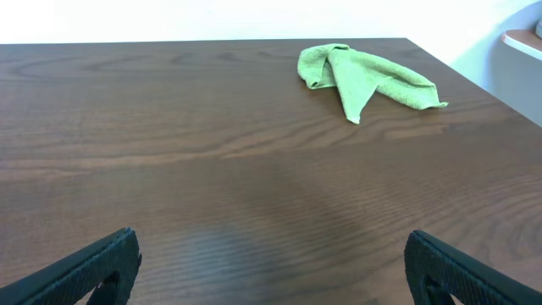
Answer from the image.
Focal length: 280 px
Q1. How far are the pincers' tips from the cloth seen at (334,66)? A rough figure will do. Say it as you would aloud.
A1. Three hundred ninety-four millimetres

